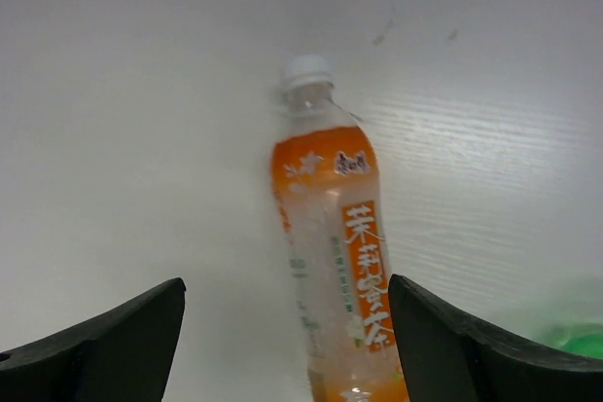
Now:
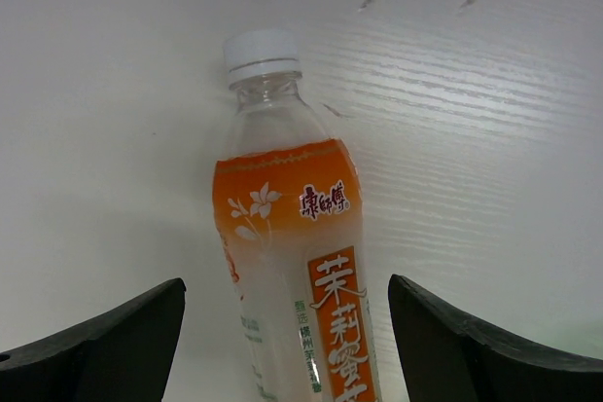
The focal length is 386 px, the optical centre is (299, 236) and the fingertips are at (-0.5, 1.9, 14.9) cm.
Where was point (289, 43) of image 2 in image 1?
[324, 64]
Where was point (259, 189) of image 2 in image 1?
[306, 155]
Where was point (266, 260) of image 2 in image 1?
[311, 206]
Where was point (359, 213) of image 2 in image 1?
[377, 178]
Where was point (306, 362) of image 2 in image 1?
[341, 286]
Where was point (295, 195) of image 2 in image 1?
[331, 158]
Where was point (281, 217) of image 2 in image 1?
[322, 174]
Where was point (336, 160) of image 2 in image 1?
[360, 137]
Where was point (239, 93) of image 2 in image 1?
[291, 104]
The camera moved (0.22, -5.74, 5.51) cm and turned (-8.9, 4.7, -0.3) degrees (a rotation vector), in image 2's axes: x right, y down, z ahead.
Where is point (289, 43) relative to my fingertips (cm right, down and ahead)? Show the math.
In image 1: (324, 64)
Lens distortion: small
With the camera's turn undone = (324, 64) rotated by (8.9, -4.7, 0.3) degrees = (294, -13)
Shift in y = -13 - 43 = -56 px
Pixels from centre = -13 - 236 = -249 px
Depth = (focal length * move down - pixels from centre * move ahead) / shift = (386 * (-5.74) - (-249) * 5.51) / (-56) = (-2215.64 - (-1371.99)) / (-56) = -843.65 / (-56) = 15.1 cm
Right of the camera = (x - centre x) * depth / focal length = (289 - 299) * 15.1 / 386 = -0.4 cm
Down from the camera = (y - centre y) * depth / focal length = (43 - 236) * 15.1 / 386 = -7.5 cm
Offset = (right, down, depth) - fingertips = (-0.4, -7.5, 15.1) - (-0.5, 1.9, 14.9) = (0.1, -9.4, 0.2) cm
Between the fingers? no
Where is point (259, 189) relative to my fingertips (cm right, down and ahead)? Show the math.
In image 1: (306, 155)
Lens distortion: small
With the camera's turn undone = (306, 155) rotated by (8.9, -4.7, 0.3) degrees = (274, 89)
Shift in y = 89 - 189 = -100 px
Pixels from centre = 89 - 236 = -147 px
Depth = (focal length * move down - pixels from centre * move ahead) / shift = (386 * (-5.74) - (-147) * 5.51) / (-100) = (-2215.64 - (-809.97)) / (-100) = -1405.67 / (-100) = 14.1 cm
Right of the camera = (x - centre x) * depth / focal length = (259 - 299) * 14.1 / 386 = -1.5 cm
Down from the camera = (y - centre y) * depth / focal length = (189 - 236) * 14.1 / 386 = -1.7 cm
Offset = (right, down, depth) - fingertips = (-1.5, -1.7, 14.1) - (-0.5, 1.9, 14.9) = (-1.0, -3.6, -0.8) cm
Between the fingers? no
